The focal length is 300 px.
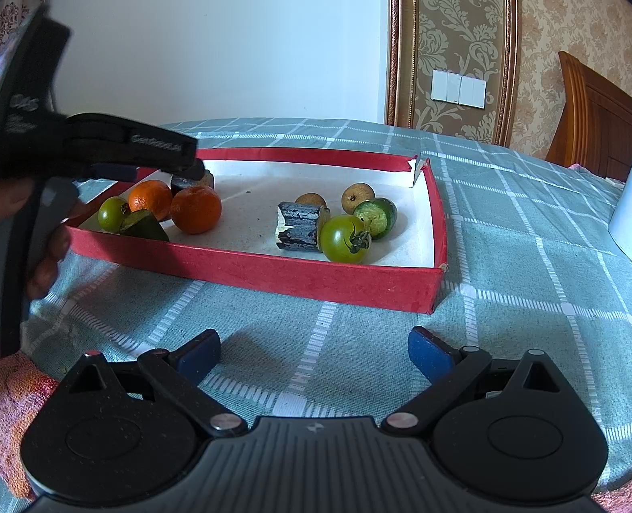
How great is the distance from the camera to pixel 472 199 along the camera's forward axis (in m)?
0.30

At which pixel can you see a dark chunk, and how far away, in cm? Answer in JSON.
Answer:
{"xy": [300, 231], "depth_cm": 19.9}

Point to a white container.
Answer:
[627, 211]

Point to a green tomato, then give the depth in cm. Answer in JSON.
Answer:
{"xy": [113, 213], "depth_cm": 22.9}

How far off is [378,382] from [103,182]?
0.47 m

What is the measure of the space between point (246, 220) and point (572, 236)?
34.8cm

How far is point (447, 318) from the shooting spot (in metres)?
0.17

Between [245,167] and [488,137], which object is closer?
[245,167]

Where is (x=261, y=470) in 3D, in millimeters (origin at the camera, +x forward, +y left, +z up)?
(42, 9, -37)

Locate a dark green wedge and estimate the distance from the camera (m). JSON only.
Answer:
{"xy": [145, 227], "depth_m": 0.201}

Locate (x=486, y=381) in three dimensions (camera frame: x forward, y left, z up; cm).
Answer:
(7.8, -5.4, -3.9)

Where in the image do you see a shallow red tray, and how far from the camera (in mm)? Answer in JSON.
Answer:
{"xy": [278, 271], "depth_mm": 167}

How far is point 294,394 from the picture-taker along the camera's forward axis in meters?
0.13

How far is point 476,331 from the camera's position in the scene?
6.16 inches

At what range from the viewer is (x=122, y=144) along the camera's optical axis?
0.14 metres

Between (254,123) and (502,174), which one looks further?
(254,123)

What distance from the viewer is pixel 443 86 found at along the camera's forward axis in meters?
0.69

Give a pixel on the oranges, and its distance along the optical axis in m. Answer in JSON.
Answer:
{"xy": [196, 209], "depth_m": 0.223}

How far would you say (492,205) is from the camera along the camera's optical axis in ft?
0.96

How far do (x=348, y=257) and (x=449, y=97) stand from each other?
0.77 m

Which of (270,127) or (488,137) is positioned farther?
(488,137)

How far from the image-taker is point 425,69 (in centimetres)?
66.2

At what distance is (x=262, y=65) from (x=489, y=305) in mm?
874
